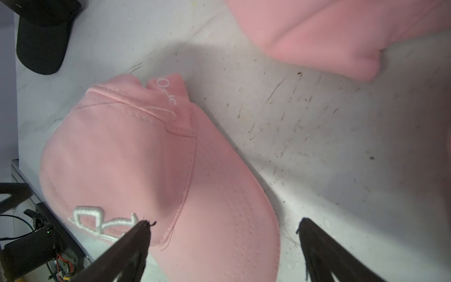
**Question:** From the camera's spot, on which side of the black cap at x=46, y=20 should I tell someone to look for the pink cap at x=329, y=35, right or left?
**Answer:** right

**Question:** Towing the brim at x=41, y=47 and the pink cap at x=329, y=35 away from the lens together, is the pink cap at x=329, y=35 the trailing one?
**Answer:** yes

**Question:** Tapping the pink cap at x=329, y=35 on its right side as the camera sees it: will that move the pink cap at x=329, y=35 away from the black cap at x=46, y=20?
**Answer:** no

